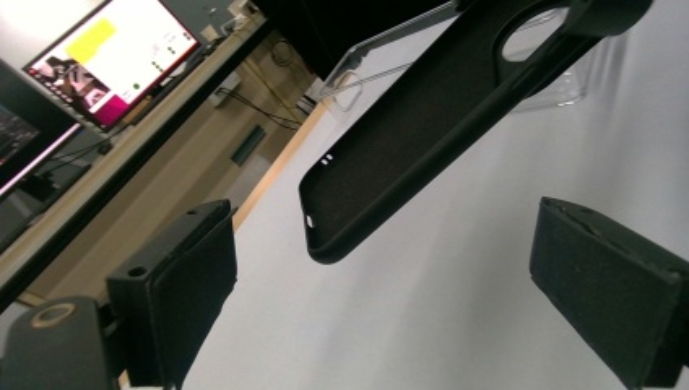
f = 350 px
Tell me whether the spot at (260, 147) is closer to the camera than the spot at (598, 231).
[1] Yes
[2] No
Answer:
2
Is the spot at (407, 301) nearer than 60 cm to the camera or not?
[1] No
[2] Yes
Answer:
2
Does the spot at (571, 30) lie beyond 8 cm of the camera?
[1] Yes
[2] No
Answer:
1
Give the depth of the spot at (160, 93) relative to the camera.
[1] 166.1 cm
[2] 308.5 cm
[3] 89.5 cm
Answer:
1
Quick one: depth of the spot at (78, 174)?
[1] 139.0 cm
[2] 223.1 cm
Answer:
1
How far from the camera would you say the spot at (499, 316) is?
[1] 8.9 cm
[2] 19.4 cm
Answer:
2
